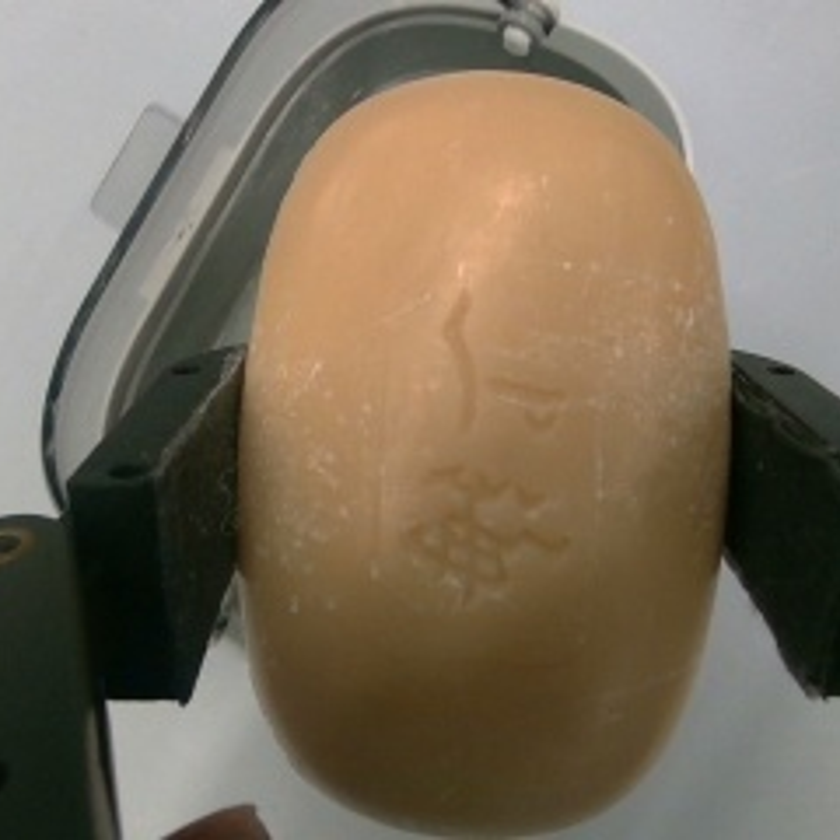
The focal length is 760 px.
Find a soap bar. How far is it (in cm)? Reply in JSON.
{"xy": [484, 397], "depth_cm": 7.8}
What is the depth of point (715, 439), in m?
0.091
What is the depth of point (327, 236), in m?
0.087
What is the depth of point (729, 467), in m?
0.096
